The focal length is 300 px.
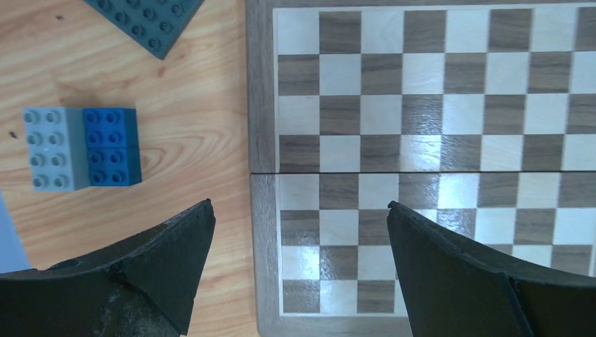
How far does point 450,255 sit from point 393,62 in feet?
0.568

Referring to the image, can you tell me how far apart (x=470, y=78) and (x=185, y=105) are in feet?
0.740

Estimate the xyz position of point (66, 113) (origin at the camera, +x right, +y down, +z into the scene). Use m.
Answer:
(-0.175, -0.043, 0.222)

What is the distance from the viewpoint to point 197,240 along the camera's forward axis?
12.4 centimetres

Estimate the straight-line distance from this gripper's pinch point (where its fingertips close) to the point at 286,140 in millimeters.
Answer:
93

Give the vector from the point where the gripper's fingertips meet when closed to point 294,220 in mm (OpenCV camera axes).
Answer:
(-6, 22, 92)

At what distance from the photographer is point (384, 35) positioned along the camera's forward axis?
0.221 m

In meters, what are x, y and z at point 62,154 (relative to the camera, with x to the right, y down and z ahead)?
(-0.180, -0.013, 0.225)

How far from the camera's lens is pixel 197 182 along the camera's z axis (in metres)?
0.265

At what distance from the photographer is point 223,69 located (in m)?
0.251

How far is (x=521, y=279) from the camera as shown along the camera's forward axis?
0.199ft

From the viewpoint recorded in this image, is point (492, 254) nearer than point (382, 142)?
Yes

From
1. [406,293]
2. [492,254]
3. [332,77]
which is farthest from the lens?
[332,77]

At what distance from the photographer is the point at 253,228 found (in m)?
0.244

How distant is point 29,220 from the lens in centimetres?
27.5

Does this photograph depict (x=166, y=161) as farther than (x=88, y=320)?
Yes

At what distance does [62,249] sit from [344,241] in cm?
25.9

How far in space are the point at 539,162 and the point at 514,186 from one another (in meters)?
0.026

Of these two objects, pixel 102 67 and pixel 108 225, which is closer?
pixel 102 67

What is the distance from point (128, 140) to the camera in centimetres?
24.5

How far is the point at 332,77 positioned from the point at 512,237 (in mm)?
189

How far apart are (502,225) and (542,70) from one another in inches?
4.70

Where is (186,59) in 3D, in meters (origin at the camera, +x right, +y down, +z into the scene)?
(-0.097, -0.093, 0.251)

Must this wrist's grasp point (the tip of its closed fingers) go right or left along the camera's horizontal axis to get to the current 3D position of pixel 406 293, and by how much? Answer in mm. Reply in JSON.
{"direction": "right", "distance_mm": 43}

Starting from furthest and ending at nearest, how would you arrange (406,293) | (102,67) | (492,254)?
(102,67), (406,293), (492,254)

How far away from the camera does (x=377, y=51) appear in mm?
222

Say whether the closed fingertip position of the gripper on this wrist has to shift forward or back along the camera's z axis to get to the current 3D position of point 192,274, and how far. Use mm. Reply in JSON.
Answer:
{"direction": "back", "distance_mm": 29}
